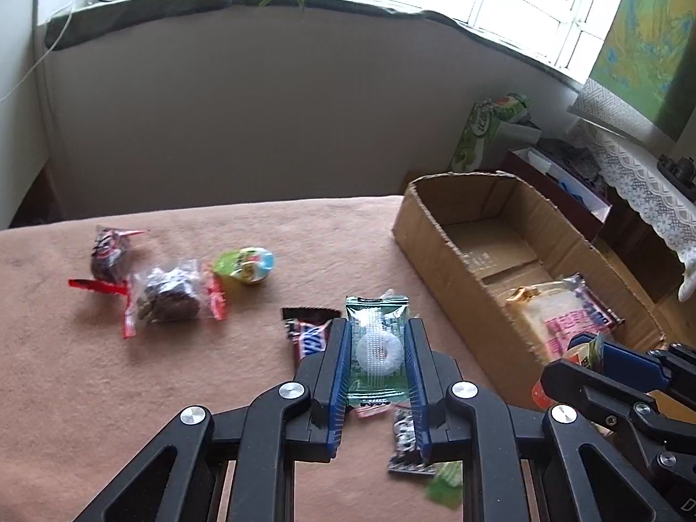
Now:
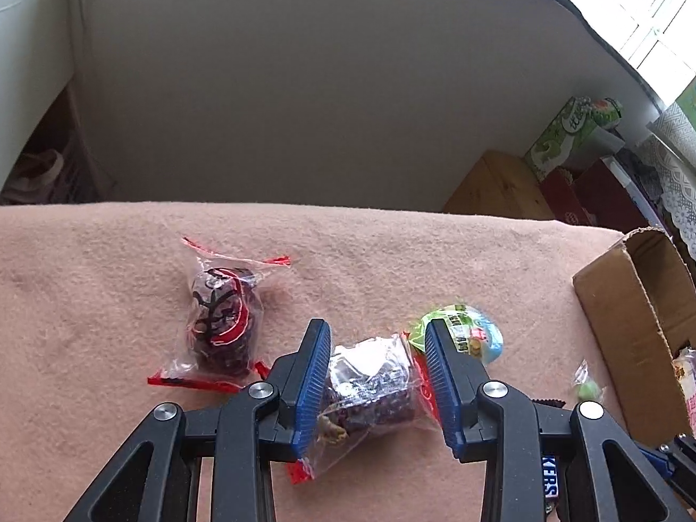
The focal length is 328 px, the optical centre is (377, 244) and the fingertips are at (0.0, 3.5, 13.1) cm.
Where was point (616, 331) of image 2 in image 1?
[426, 261]
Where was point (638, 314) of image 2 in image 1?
[429, 237]
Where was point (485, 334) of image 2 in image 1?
[260, 259]
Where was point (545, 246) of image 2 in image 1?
[366, 212]
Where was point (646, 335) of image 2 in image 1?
[440, 254]
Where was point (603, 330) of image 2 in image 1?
[419, 266]
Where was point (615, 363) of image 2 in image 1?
[437, 291]
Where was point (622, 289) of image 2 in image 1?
[416, 222]
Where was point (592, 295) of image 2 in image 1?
[404, 238]
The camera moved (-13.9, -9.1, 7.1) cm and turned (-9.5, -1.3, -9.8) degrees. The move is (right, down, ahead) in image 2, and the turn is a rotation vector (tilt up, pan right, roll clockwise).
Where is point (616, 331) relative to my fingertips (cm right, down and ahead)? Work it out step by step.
In image 1: (426, 261)
Lens distortion: too large to triangulate
Depth by eye: about 19.9 cm
Right of the camera: about 18.6 cm
Down from the camera: about 6.8 cm
Offset = (right, down, depth) - fingertips = (18.6, 6.8, 19.9) - (0.0, 3.5, 13.1) = (18.6, 3.3, 6.8) cm
Between the fingers? no
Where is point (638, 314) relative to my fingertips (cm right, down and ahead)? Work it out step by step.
In image 1: (429, 237)
Lens distortion: too large to triangulate
Depth by eye: about 17.8 cm
Right of the camera: about 19.0 cm
Down from the camera: about 5.1 cm
Offset = (right, down, depth) - fingertips = (19.0, 5.1, 17.8) - (0.0, 3.5, 13.1) = (19.0, 1.6, 4.7) cm
Between the fingers? no
